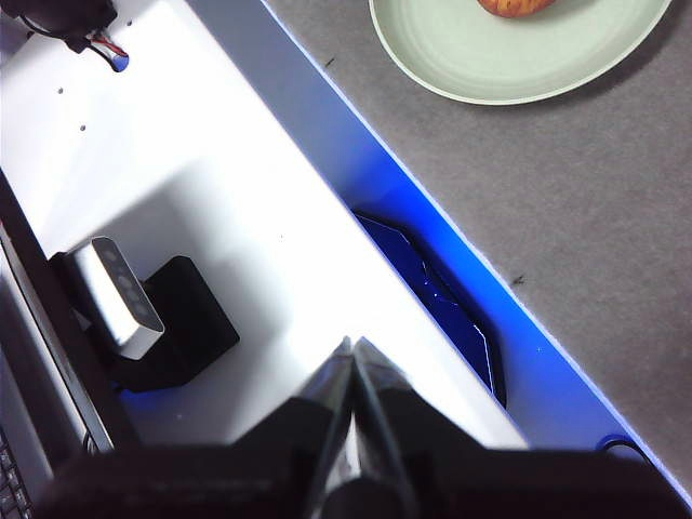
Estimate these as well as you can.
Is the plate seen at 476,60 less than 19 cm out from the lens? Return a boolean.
false
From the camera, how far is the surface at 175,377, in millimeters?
It's roughly 365 mm from the lens.
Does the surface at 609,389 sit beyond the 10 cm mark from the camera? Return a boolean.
true
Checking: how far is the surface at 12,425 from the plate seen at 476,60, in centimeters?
About 45 cm, straight-line.
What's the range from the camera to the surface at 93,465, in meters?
Roughly 0.05 m.
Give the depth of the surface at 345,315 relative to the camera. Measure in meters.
The surface at 345,315 sits about 0.35 m away.
